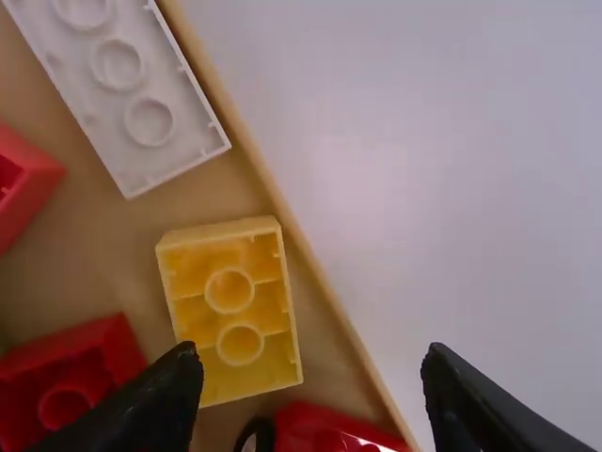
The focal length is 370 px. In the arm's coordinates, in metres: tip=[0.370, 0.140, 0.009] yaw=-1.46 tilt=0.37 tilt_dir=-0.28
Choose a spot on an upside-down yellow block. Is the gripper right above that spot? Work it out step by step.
Upside-down yellow block: at (232, 306)
Spot straight below the gripper: (303, 338)
Error right in the image ≈ -0.020 m
Error up in the image ≈ 0.012 m
Image right, in the arm's axes = (cos(yaw), sin(yaw)) = (cos(-1.46), sin(-1.46)) = (0.111, -0.994)
Image up, in the arm's axes = (-sin(yaw), cos(yaw)) = (0.994, 0.111)
Move = error right · image right + error up · image up = -0.020 · (0.111, -0.994) + 0.012 · (0.994, 0.111) = (0.010, 0.021) m
Goal = tip + move = (0.370, 0.140) + (0.010, 0.021) = (0.380, 0.161) m
Distance to move = √(0.010² + 0.021²) = 0.023 m
Lined up (within 0.02 m)? 0.023 ≥ 0.02, so no
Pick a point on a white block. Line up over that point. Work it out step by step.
White block: at (121, 95)
Spot straight below the gripper: (303, 338)
Error right in the image ≈ -0.048 m
Error up in the image ≈ 0.070 m
Image right, in the arm's axes = (cos(yaw), sin(yaw)) = (cos(-1.46), sin(-1.46)) = (0.111, -0.994)
Image up, in the arm's axes = (-sin(yaw), cos(yaw)) = (0.994, 0.111)
Move = error right · image right + error up · image up = -0.048 · (0.111, -0.994) + 0.070 · (0.994, 0.111) = (0.064, 0.055) m
Goal = tip + move = (0.370, 0.140) + (0.064, 0.055) = (0.434, 0.195) m
Distance to move = √(0.064² + 0.055²) = 0.084 m
Lined up to begin with (within 0.02 m)? 0.084 ≥ 0.02, so no
